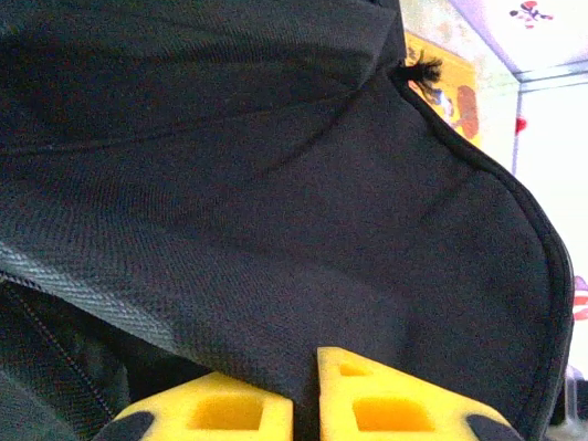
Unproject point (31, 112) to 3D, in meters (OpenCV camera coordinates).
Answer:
(-0.063, -0.026, 0.104)

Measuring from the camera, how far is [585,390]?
256 mm

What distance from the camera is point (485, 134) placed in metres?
0.61

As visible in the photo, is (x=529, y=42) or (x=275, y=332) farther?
(x=529, y=42)

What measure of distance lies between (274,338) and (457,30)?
1.833 ft

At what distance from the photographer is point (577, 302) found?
2.129 feet

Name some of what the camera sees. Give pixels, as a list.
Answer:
- bag [281, 218]

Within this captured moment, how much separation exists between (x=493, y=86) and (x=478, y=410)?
0.66 m

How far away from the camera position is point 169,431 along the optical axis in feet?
0.20

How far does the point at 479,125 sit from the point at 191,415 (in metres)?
0.55

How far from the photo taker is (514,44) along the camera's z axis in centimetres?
63.3

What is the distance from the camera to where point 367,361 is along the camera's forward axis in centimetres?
8.2

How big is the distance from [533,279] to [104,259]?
171 mm

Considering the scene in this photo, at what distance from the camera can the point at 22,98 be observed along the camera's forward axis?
103 millimetres

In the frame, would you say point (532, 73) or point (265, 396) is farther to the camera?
point (532, 73)

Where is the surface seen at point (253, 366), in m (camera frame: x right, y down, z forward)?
(-0.006, 0.023, 0.071)

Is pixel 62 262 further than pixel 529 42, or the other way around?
pixel 529 42

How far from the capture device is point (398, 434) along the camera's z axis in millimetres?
60
